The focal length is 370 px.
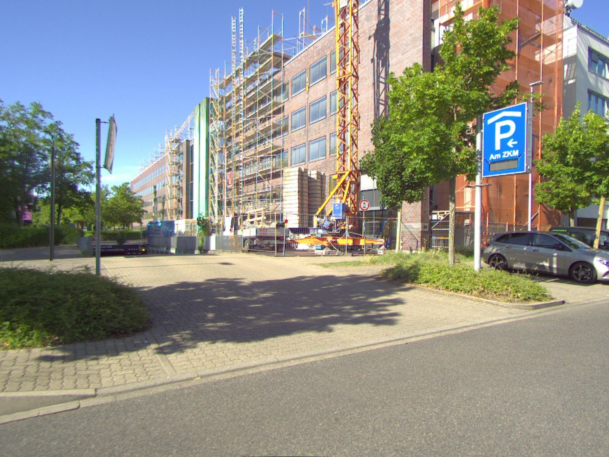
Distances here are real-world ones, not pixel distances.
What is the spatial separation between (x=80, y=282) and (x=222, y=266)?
662cm

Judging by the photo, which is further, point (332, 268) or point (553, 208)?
point (553, 208)

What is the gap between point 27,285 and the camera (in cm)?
516

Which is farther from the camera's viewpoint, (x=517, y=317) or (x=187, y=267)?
(x=187, y=267)

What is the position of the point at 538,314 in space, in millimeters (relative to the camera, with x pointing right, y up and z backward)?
(4404, -1559, -7252)

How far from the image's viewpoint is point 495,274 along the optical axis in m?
9.09

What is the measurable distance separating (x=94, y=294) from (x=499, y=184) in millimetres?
24927

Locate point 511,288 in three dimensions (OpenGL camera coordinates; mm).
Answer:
(4734, -1312, -8779)

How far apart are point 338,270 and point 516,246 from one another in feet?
22.5

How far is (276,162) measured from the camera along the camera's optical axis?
3752cm

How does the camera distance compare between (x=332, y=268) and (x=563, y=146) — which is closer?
(x=332, y=268)

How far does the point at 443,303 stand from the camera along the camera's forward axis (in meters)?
7.90

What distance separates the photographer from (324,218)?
22.6 m

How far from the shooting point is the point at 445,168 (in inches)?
392

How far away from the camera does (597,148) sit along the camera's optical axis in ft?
45.5

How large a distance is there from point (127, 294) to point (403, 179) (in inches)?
475

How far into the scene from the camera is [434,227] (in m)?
25.7

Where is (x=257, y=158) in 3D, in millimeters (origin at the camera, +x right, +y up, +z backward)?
(-4712, 6687, -37539)

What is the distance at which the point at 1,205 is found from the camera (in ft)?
130

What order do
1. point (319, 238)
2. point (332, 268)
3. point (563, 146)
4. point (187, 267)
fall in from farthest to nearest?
point (319, 238), point (563, 146), point (332, 268), point (187, 267)

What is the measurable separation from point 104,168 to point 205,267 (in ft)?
18.3

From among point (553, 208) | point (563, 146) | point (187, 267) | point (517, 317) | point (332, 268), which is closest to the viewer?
point (517, 317)

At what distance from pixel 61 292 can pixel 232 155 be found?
39210mm
